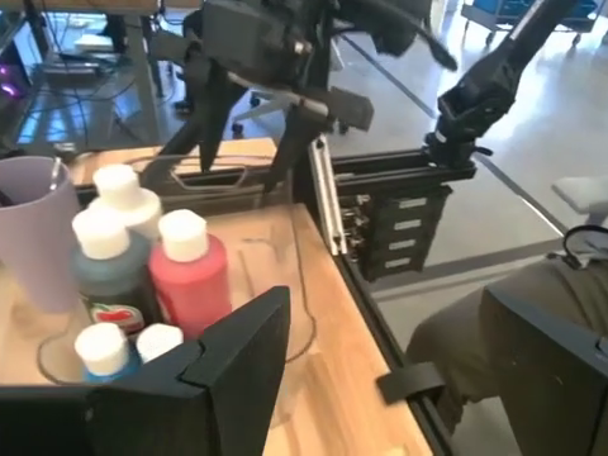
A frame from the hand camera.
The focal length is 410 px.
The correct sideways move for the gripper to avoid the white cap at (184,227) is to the right.
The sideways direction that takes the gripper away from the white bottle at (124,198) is right.
